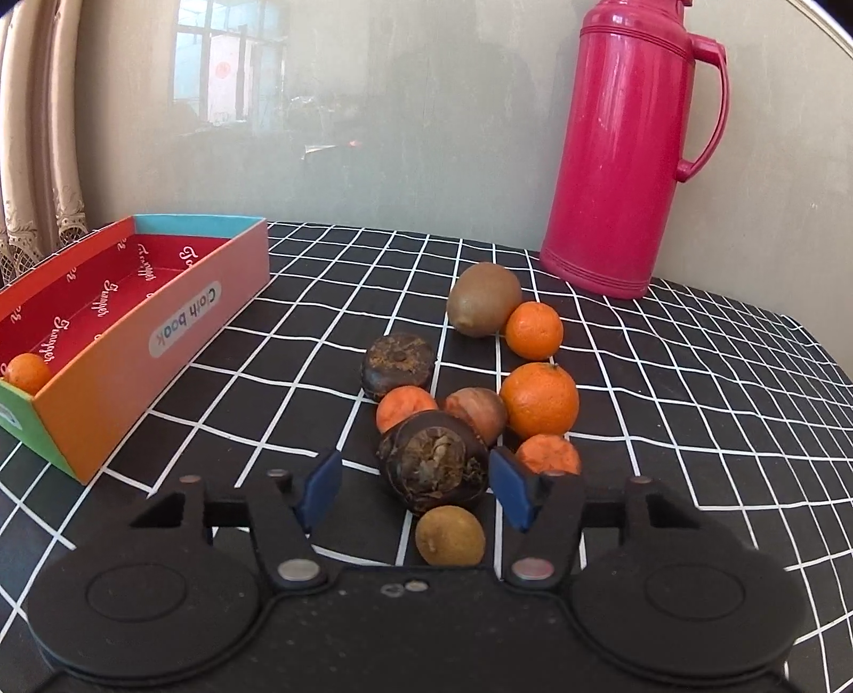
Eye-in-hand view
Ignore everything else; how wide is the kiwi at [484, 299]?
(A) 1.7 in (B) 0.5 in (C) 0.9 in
(A) 1.7 in
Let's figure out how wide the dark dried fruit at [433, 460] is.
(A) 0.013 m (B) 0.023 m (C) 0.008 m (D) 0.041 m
(D) 0.041 m
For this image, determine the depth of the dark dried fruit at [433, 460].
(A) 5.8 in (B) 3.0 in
(A) 5.8 in
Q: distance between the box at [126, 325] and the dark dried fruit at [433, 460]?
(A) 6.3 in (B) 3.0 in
(A) 6.3 in
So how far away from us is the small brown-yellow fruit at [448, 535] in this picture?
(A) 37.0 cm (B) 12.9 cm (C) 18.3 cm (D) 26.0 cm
(B) 12.9 cm
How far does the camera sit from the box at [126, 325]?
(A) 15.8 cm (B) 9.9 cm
(A) 15.8 cm
